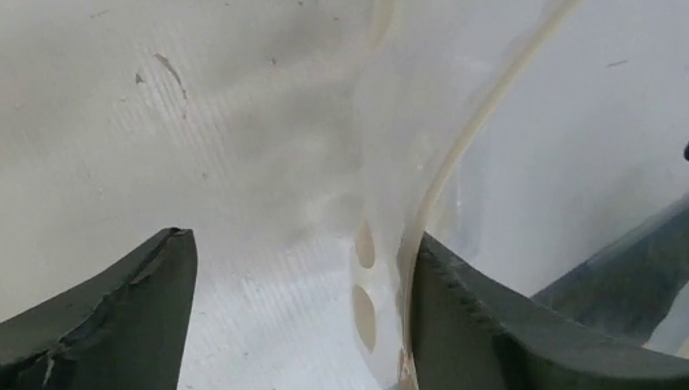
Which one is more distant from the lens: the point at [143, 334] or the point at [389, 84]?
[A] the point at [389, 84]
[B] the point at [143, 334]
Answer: A
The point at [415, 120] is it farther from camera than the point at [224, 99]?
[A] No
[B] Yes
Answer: B
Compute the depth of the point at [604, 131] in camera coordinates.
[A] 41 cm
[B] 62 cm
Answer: A
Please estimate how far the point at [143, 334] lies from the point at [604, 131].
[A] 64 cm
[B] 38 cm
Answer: B
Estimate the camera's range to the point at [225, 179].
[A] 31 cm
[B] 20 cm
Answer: A
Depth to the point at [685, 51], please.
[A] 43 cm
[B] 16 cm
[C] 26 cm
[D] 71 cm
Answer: A
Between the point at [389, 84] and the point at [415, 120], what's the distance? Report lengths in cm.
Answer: 3 cm
